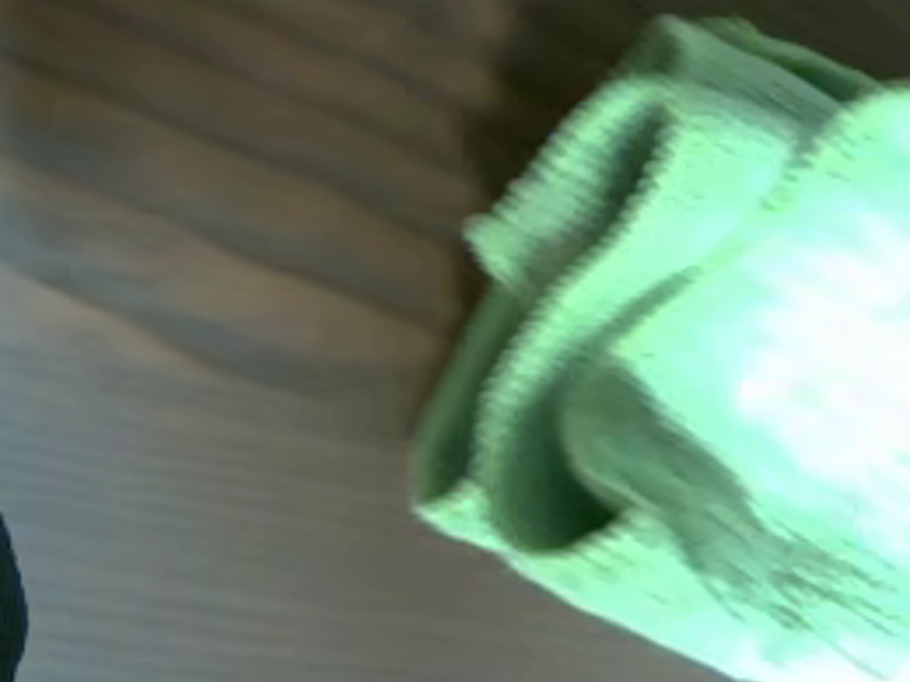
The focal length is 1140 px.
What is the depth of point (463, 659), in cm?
23.1
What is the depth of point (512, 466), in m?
0.185
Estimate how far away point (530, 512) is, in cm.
18.4
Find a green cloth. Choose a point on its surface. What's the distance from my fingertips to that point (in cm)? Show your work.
Where the fingertips would meet: at (515, 576), depth ≈ 9.5 cm
Green cloth: at (803, 347), depth ≈ 20.3 cm
Ahead = object depth - fingertip depth = 20.3 - 9.5 = 10.8 cm
Right of the fingertips ≈ 5.0 cm
Down from the fingertips ≈ -0.3 cm
Total distance = √(ahead² + right² + down²) = √(10.8² + 5.0² + (-0.3)²) = 11.9 cm
